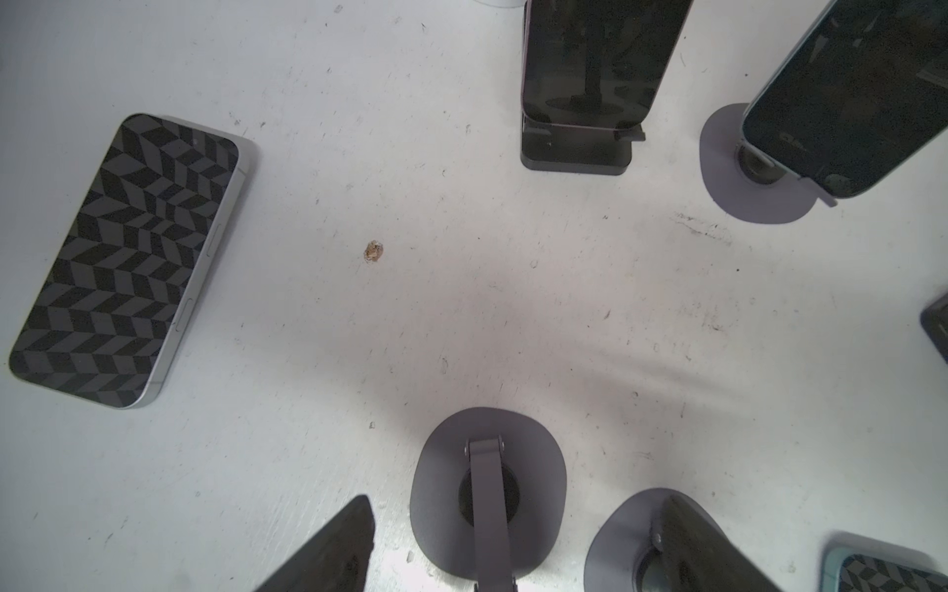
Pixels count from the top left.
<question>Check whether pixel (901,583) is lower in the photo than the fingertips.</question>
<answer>yes</answer>
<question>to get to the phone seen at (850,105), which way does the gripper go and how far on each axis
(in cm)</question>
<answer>right 16.1, up 10.5, forward 11.9</answer>
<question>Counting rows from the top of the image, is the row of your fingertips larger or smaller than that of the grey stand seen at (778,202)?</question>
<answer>larger</answer>
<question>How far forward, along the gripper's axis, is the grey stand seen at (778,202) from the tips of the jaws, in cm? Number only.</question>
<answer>17.2</answer>
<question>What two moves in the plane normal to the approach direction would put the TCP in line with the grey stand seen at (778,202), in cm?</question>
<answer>right 18.3, up 5.6</answer>
